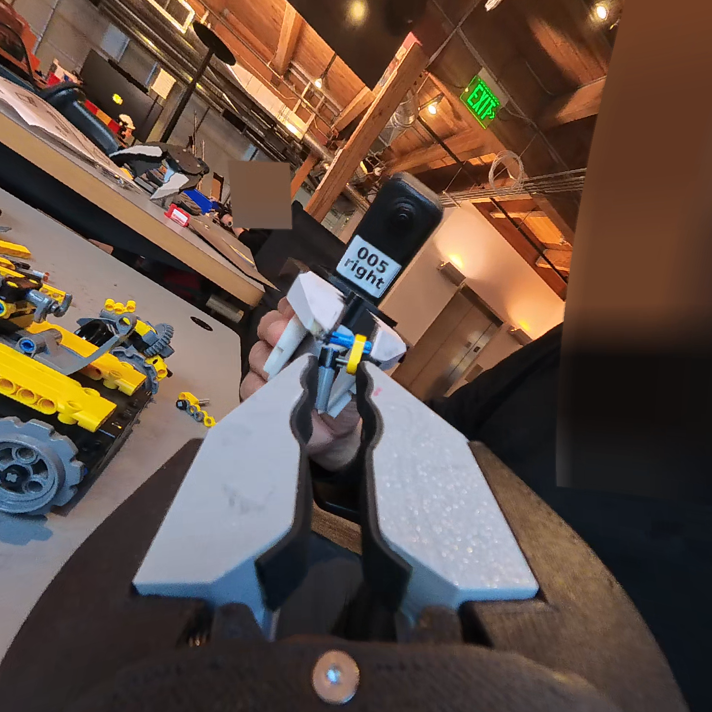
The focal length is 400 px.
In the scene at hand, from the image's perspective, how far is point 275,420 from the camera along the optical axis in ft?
0.324

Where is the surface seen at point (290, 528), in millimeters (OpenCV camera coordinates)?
(-12, 32, 69)

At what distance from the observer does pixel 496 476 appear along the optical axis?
0.274ft

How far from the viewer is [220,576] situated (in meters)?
0.060

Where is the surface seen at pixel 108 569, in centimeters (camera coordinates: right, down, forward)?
(-4.2, 3.6, 6.1)

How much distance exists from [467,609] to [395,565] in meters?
0.013

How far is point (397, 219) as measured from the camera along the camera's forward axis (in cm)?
27.9

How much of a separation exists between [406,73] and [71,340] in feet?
14.133

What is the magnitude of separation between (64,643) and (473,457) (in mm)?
80

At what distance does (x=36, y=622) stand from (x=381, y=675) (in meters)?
0.051

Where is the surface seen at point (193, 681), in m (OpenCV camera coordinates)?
(-0.020, 0.041, 0.044)

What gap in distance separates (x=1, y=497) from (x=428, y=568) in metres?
0.166

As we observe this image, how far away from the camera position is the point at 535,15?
11.468ft

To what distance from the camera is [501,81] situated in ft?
12.932

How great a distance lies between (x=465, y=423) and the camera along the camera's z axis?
1.366 feet

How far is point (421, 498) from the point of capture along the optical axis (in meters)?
0.077

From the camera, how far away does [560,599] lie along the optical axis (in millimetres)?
60
